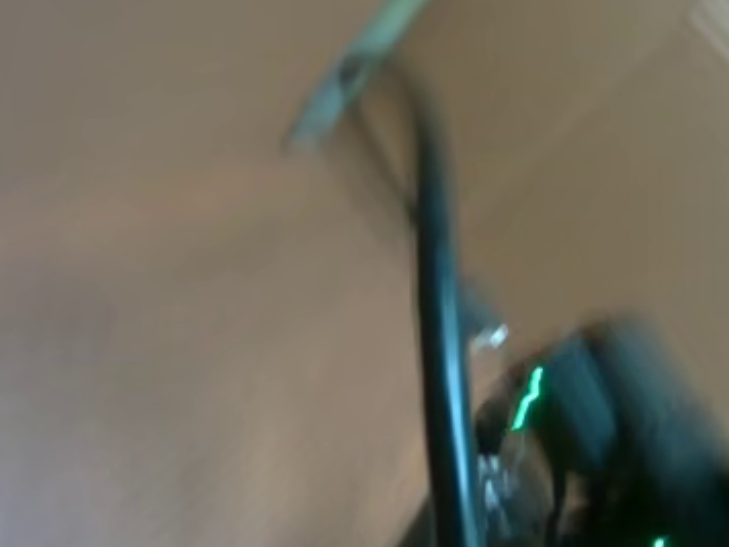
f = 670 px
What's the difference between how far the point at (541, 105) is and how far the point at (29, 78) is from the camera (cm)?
20.2
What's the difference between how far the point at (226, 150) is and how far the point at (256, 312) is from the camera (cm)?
10.3
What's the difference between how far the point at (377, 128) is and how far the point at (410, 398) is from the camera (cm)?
11.3
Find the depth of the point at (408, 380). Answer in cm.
73.4
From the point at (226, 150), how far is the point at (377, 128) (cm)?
18.3
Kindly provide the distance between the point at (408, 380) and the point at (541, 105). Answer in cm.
33.4
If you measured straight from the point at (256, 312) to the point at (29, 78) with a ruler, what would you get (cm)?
27.3
